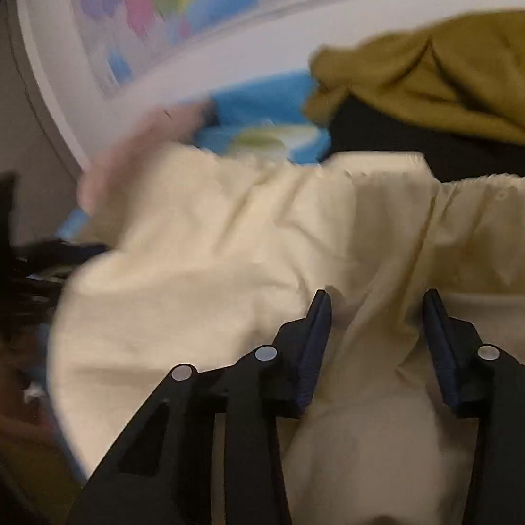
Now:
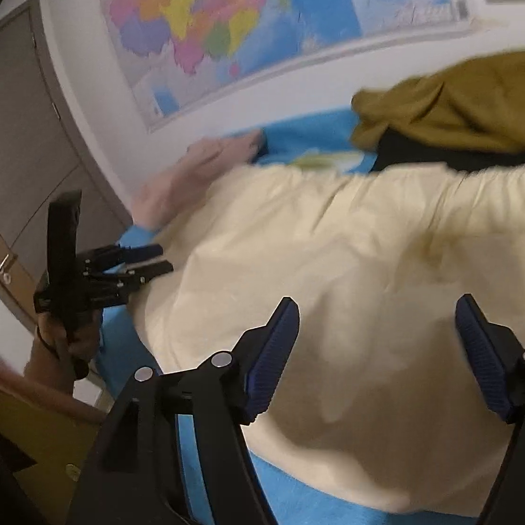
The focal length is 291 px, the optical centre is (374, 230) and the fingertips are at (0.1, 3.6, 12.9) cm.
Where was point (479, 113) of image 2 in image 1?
[482, 85]
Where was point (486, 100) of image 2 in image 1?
[491, 69]
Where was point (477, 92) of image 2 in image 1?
[478, 57]
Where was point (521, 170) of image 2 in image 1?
out of view
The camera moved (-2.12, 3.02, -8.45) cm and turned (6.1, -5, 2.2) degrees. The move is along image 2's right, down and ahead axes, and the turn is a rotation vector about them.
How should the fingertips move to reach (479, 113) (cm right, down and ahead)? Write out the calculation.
Same point in image 1: (482, 85)
Lens distortion: too large to triangulate
Depth ≈ 25.1 cm
Right of the camera ≈ 10.2 cm
Down from the camera ≈ -11.4 cm
From the fingertips = (right, down, depth) − fingertips = (10.2, -11.4, 25.1) − (0.1, 3.6, 12.9) = (10.1, -15.0, 12.2) cm
Between the fingers? no
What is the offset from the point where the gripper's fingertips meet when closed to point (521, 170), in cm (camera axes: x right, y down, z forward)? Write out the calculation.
Same point in image 1: out of view, so can't triangulate
Depth ≈ 18.5 cm
Right of the camera ≈ 10.5 cm
Down from the camera ≈ -4.3 cm
From the fingertips = (right, down, depth) − fingertips = (10.5, -4.3, 18.5) − (0.1, 3.6, 12.9) = (10.4, -7.9, 5.6) cm
Between the fingers? no
